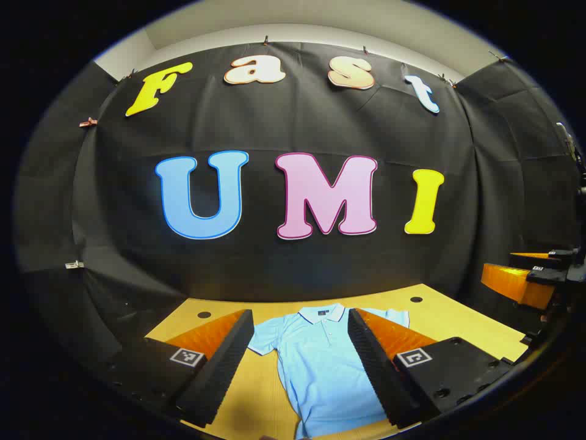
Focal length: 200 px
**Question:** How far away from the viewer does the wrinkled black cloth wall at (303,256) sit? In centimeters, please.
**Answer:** About 67.6 centimeters

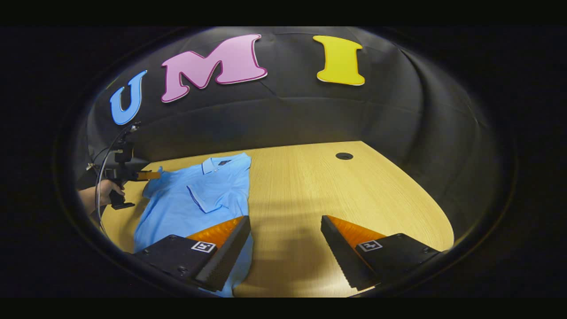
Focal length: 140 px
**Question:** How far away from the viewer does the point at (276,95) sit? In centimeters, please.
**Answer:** About 36.2 centimeters

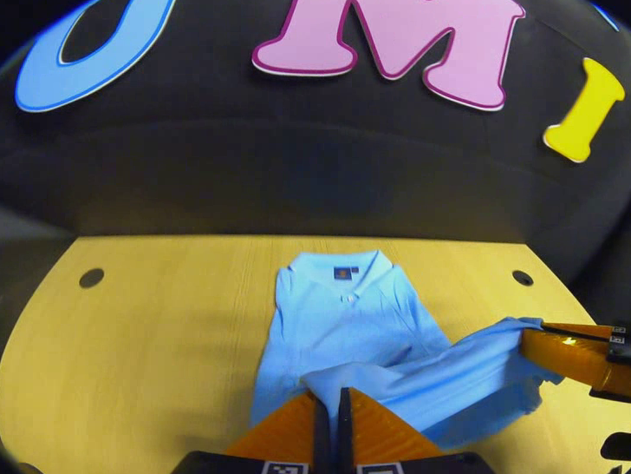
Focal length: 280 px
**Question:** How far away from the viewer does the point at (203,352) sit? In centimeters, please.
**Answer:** About 29.6 centimeters

